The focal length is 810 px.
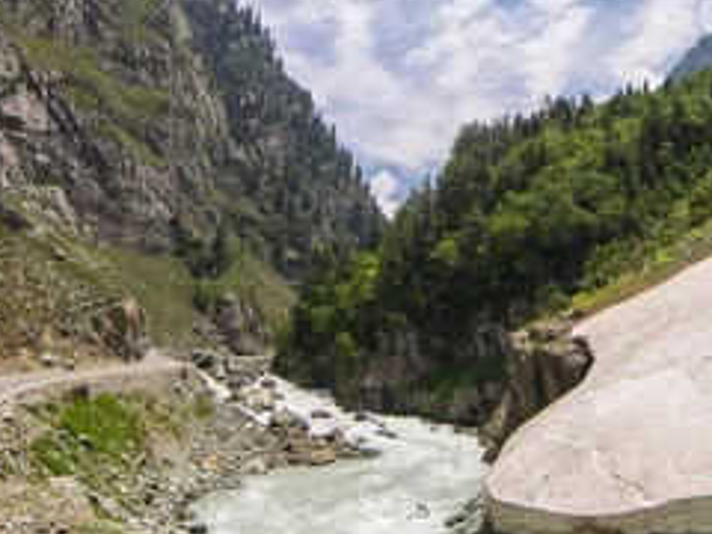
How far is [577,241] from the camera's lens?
223 ft

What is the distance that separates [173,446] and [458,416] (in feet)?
110

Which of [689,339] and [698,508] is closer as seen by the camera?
[698,508]

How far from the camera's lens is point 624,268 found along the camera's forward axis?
55.4 m

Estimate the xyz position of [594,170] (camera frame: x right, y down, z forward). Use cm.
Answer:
(2292, -902, 7367)

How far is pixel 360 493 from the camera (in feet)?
116

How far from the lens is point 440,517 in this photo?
29405mm

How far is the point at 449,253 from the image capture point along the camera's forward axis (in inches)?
3048

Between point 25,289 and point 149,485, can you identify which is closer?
point 149,485

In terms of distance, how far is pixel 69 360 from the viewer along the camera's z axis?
59.3m

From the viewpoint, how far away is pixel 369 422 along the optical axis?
6845 centimetres

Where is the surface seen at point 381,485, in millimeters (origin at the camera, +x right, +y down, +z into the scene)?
(1562, 9267, 37507)

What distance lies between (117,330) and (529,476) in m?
56.4

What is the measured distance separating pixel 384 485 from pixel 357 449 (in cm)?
1063

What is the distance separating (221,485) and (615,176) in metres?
48.7

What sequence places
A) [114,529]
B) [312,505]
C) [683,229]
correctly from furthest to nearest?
1. [683,229]
2. [312,505]
3. [114,529]

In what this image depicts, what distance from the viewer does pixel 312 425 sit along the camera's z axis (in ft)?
208

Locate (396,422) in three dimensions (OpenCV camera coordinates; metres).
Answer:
(4.16, 12.83, 71.79)

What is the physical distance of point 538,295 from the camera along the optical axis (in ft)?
225

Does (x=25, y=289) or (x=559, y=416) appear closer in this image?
(x=559, y=416)

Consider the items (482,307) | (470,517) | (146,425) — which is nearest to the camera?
(470,517)

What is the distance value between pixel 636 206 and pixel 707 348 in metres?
42.1

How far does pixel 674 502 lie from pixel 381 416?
6084cm
